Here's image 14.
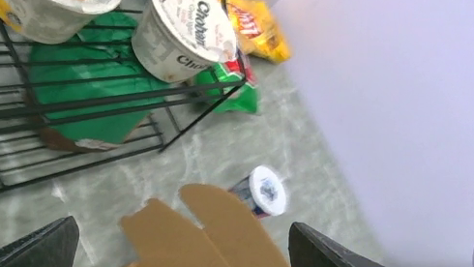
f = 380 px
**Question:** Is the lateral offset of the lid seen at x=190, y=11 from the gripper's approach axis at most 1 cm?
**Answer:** nope

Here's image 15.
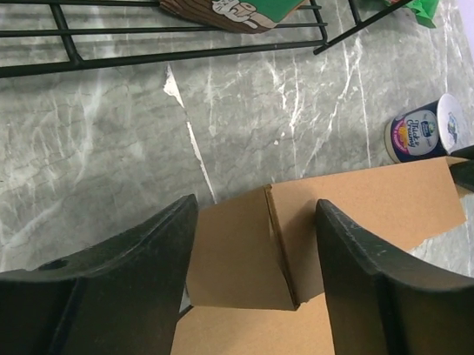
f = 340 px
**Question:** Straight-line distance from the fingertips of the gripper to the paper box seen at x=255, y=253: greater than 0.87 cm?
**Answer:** yep

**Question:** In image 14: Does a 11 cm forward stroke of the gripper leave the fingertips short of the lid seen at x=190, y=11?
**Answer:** yep

